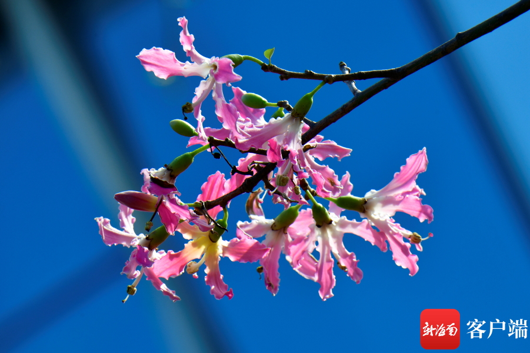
From the tree branch at 242,187 to the ruffled petal at 170,64 it is 133 mm.
The distance from the camera to the pink flower at 400,203 is 436 mm.
In the real scene, the brown branch at 328,76 and the pink flower at 400,203 are separated by 139 mm, point to point.
Judging by eye, the ruffled petal at 170,64 is 428 mm from the camera.
The photo places the tree branch at 242,187 at a depth of 422 mm.
